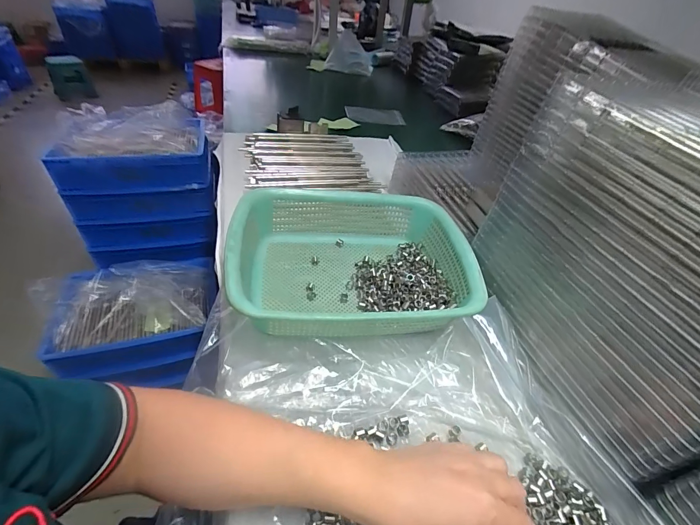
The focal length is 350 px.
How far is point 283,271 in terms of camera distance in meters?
0.480

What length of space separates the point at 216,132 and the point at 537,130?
185.3 cm

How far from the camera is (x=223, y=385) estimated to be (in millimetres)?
352

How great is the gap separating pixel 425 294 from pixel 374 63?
1453 millimetres

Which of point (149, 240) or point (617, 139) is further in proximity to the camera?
point (149, 240)

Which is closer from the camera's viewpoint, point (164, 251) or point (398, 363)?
point (398, 363)

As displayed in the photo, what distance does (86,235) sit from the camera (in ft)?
3.544

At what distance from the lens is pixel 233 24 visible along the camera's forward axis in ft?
7.736

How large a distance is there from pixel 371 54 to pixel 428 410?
166.3 cm

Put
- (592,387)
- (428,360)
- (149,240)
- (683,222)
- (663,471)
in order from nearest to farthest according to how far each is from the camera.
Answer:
(683,222)
(663,471)
(592,387)
(428,360)
(149,240)

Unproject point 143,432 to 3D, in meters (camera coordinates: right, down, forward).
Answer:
(-0.160, 0.132, 0.270)

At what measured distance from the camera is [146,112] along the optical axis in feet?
3.541

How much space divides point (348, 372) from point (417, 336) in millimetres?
116

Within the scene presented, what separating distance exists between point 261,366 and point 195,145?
964mm

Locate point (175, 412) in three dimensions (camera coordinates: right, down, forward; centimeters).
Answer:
(-13.9, 11.9, 27.6)

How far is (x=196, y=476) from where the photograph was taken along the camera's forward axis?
10.17 inches

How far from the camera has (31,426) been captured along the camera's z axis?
20.4 centimetres

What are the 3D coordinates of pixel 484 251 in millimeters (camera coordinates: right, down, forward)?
(170, -13, 436)

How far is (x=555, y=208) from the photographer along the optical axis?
13.22 inches

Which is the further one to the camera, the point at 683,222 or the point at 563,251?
the point at 563,251

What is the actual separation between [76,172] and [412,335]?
41.13 inches

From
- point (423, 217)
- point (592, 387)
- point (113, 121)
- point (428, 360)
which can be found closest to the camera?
point (592, 387)

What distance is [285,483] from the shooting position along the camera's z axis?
0.813 ft
